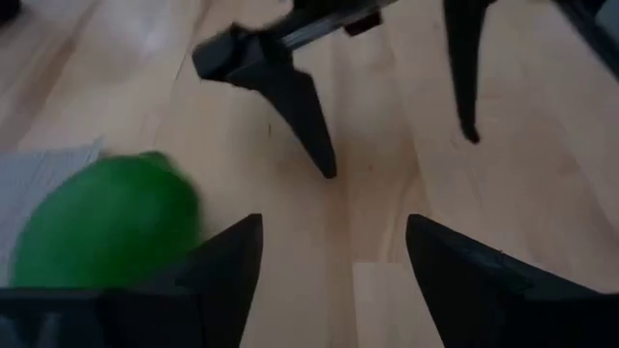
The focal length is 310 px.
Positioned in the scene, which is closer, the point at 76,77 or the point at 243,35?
the point at 243,35

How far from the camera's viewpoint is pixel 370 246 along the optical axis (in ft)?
0.569

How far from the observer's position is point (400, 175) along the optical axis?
0.646ft

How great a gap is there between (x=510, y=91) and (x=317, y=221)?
0.174 meters

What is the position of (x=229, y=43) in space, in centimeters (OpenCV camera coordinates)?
(-4.3, -7.1, 16.5)

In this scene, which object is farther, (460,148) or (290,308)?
(460,148)

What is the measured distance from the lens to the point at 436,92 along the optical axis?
9.22 inches

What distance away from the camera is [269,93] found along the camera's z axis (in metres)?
0.173

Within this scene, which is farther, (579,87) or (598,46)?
(598,46)

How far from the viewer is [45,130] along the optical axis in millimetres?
246

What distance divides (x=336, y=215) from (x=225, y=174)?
0.079 metres

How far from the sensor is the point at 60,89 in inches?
10.77

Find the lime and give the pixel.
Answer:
[102,226]

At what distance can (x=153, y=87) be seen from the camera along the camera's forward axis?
264mm

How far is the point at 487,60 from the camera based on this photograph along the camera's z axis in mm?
249

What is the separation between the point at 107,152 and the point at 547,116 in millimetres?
313

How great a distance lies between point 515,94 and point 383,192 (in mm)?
132

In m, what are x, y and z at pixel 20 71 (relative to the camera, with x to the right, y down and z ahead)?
(-0.276, -0.100, 0.295)
